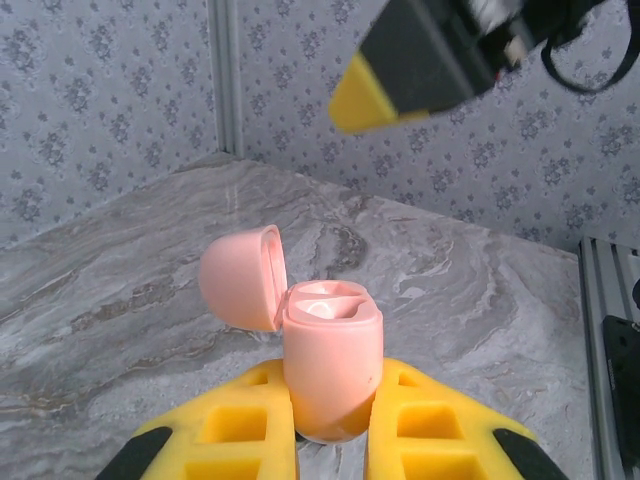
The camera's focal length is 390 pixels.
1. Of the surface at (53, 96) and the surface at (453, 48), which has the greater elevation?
the surface at (453, 48)
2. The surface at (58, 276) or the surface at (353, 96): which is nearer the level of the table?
the surface at (58, 276)
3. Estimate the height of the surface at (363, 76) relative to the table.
about 295 mm
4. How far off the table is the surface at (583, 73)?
about 245 mm
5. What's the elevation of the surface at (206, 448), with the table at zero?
about 272 mm
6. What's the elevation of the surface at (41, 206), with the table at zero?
about 27 mm
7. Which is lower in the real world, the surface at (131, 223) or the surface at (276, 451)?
the surface at (131, 223)
